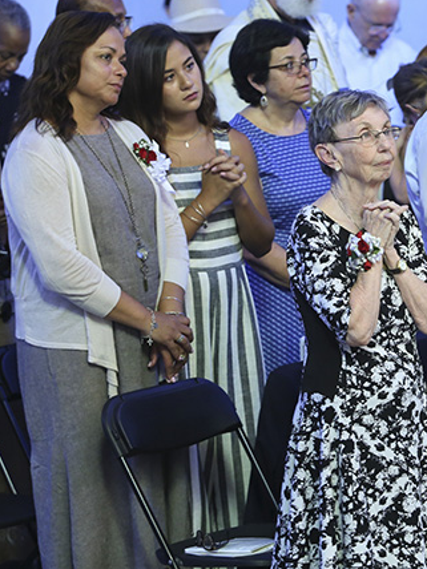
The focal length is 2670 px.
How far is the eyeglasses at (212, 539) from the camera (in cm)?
749.2
